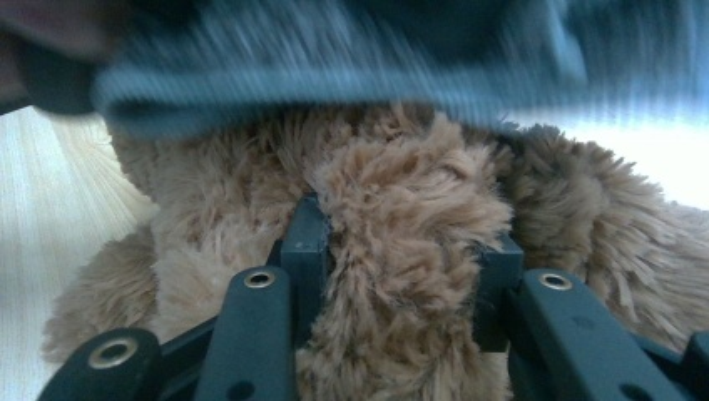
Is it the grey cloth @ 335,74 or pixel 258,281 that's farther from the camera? My answer is the grey cloth @ 335,74.
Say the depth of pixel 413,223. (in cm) About 7.7 centimeters.
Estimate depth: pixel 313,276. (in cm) Approximately 7.1 centimeters.
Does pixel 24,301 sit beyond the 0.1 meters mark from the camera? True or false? True
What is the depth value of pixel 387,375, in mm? Estimated at 74 millimeters.
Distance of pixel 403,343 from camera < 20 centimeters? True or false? True
